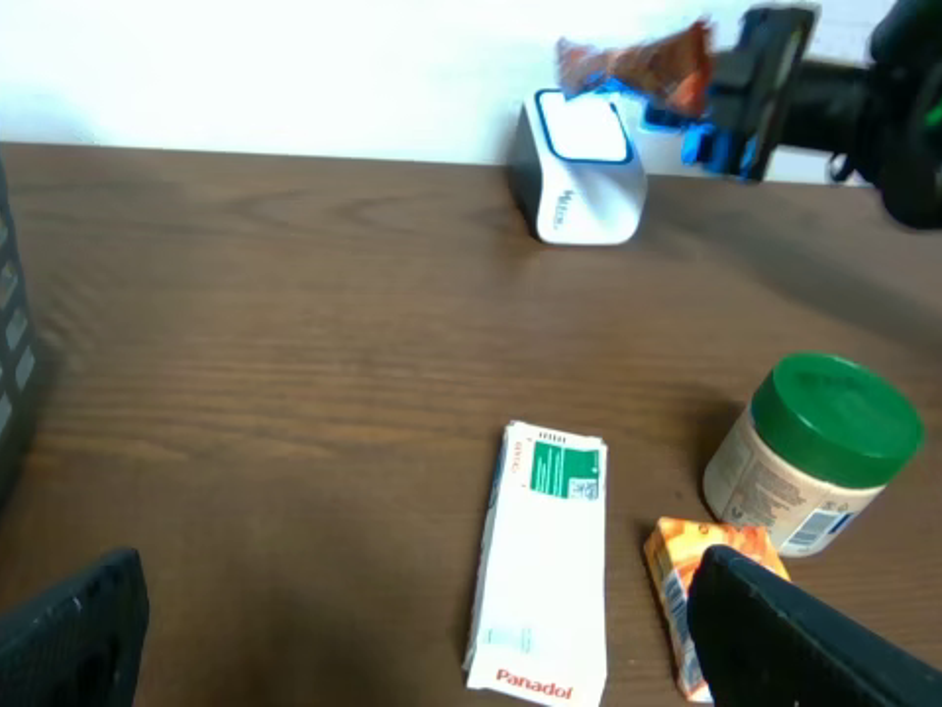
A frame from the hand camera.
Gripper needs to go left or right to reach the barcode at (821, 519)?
Right
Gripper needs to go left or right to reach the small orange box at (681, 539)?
Right
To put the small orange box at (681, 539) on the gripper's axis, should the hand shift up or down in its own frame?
Down
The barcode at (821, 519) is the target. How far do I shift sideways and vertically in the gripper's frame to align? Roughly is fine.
Right: 0.18 metres, down: 0.12 metres
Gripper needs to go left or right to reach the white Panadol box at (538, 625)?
Right
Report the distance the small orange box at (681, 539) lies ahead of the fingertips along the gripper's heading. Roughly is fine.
Approximately 0.15 metres
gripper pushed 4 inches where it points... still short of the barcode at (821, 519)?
Yes
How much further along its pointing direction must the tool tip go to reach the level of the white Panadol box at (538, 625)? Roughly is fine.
Approximately 0.11 metres
